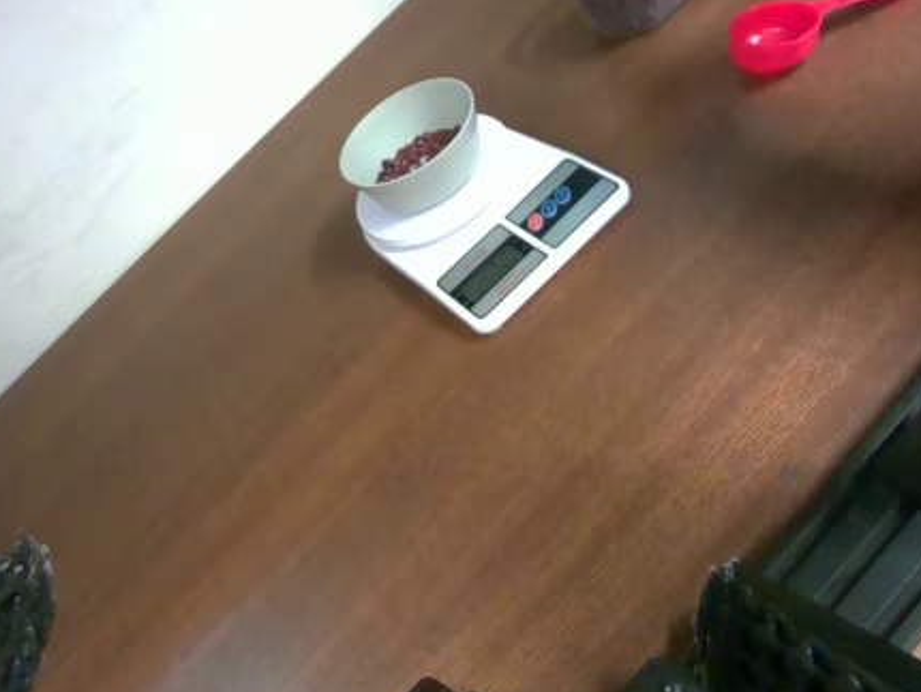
fingertips to the scale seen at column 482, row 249: 17.7 inches
